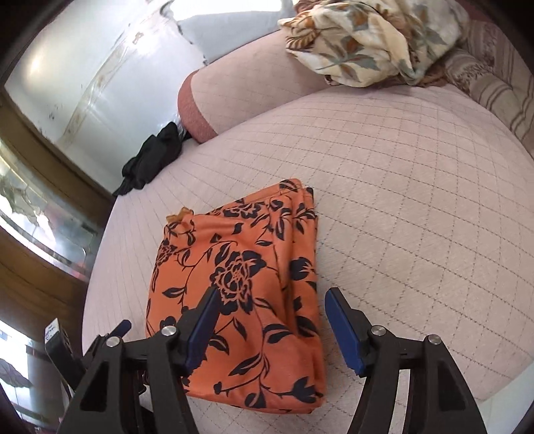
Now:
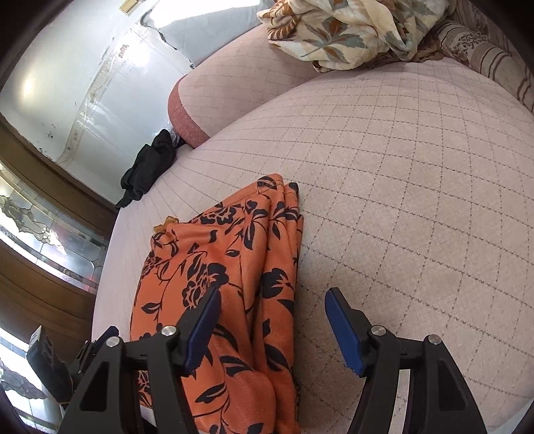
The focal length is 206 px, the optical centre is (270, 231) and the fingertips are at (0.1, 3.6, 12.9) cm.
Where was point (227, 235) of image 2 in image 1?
[253, 228]
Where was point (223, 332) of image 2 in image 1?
[267, 304]
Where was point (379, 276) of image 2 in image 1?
[380, 268]
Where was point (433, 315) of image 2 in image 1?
[422, 298]
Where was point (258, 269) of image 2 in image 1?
[288, 257]
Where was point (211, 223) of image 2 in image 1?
[234, 217]
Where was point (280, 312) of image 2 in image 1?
[308, 291]
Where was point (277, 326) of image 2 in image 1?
[307, 302]
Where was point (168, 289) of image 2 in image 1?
[193, 274]
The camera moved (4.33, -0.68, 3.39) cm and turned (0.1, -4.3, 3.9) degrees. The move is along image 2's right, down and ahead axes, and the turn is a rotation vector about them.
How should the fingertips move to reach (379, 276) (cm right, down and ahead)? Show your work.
In image 1: (380, 268)
Lens distortion: too large to triangulate
Estimated depth ≈ 15.8 cm
Right of the camera ≈ 9.5 cm
Down from the camera ≈ 3.9 cm
Offset = (right, down, depth) − fingertips = (9.5, 3.9, 15.8) − (0.1, 3.6, 12.9) = (9.4, 0.3, 2.9) cm
Between the fingers? no
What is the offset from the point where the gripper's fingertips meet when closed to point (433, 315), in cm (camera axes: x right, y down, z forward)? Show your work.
In image 1: (422, 298)
Lens distortion: too large to triangulate
Estimated depth ≈ 11.6 cm
Right of the camera ≈ 13.2 cm
Down from the camera ≈ 6.8 cm
Offset = (right, down, depth) − fingertips = (13.2, 6.8, 11.6) − (0.1, 3.6, 12.9) = (13.1, 3.2, -1.3) cm
Between the fingers? no
